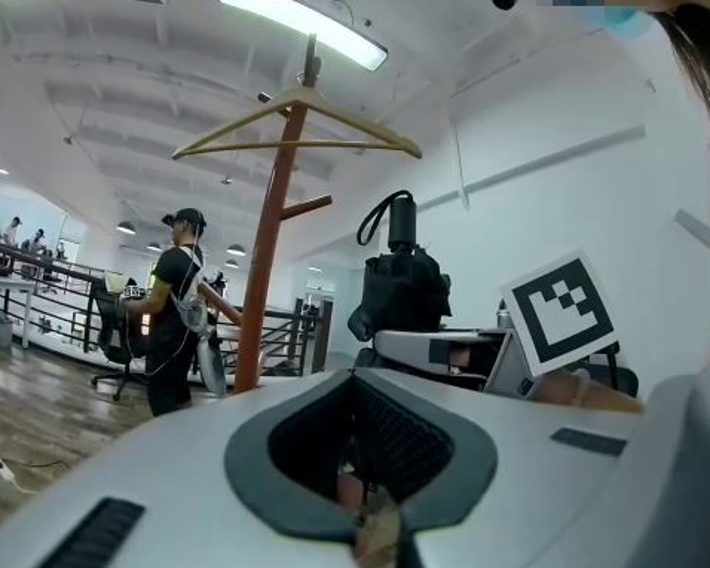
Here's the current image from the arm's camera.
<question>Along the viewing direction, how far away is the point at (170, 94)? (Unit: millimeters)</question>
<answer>Maybe 1734 millimeters.</answer>
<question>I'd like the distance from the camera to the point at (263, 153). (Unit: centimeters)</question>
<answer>Somewhere near 303.8 centimeters.</answer>
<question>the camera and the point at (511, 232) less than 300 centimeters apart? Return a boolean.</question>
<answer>true</answer>
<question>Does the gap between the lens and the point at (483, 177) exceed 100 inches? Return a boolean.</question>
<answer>false</answer>
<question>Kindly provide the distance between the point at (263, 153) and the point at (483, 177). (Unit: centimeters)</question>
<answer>317.3 centimeters or so.</answer>
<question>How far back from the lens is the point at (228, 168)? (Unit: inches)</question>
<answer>I'd say 128.0 inches.</answer>
